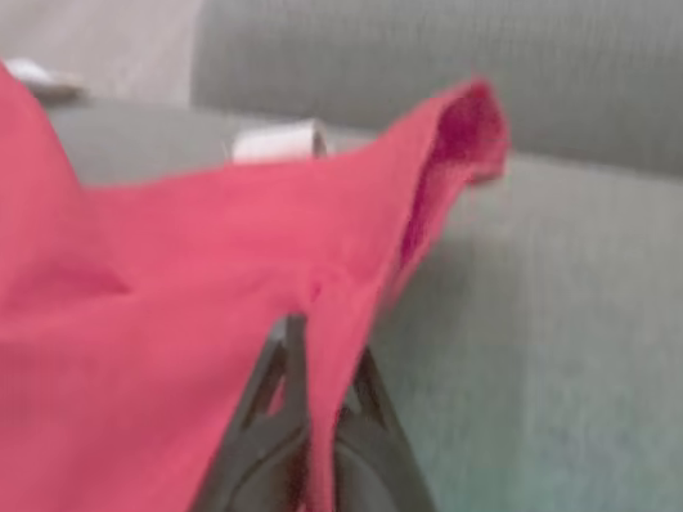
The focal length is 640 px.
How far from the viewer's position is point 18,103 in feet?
0.604

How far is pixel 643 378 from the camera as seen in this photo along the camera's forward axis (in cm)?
15.5

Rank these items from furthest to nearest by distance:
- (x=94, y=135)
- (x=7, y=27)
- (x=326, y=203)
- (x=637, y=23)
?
(x=7, y=27) → (x=637, y=23) → (x=94, y=135) → (x=326, y=203)

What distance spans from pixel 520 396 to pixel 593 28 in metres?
0.236

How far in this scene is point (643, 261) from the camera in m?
0.182

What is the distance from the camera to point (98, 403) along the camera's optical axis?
0.130 m

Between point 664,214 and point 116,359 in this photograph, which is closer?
point 116,359

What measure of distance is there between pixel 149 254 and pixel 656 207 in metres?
0.151

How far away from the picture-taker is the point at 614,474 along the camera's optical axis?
13.8 cm

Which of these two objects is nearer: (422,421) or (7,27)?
(422,421)

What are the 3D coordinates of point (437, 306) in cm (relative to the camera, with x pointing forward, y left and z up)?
(17.1, -2.6, -1.4)

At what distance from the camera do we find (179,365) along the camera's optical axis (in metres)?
0.129

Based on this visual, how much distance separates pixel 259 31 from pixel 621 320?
0.920ft

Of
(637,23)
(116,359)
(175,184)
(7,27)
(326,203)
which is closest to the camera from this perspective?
(116,359)

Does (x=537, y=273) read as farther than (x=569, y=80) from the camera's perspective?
No

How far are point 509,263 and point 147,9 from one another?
99.8 centimetres

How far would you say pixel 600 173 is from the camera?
0.212 m

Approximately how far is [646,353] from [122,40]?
3.223ft

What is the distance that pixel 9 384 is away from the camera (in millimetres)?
134

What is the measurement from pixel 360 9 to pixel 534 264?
221 mm

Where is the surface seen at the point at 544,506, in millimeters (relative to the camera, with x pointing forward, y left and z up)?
(133, -43, -53)

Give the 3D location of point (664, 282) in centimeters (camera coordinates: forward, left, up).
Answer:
(17.6, -8.8, -0.7)

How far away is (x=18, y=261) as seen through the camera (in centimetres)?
14.8
